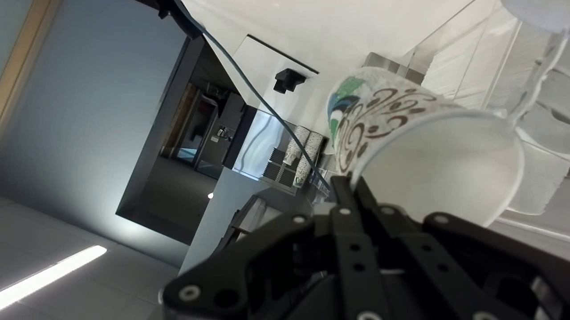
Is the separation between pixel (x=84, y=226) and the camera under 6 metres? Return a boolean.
true
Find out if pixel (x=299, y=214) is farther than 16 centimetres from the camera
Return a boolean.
false
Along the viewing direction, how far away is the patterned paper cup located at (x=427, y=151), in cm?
It's about 19.9 centimetres away.
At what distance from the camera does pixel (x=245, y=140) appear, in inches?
Around 91.0 inches.
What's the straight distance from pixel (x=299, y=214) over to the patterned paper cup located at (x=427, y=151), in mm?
Roughly 116 millimetres.
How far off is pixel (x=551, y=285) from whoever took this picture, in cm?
It's about 9.0 centimetres away.
